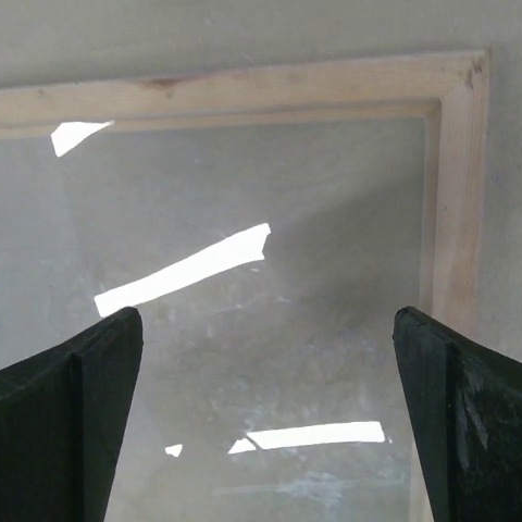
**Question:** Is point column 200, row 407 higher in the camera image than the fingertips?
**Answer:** No.

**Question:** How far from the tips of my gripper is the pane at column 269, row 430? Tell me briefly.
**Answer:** About 101 mm.

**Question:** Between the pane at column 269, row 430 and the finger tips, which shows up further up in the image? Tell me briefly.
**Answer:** In the image, the finger tips appear further up.

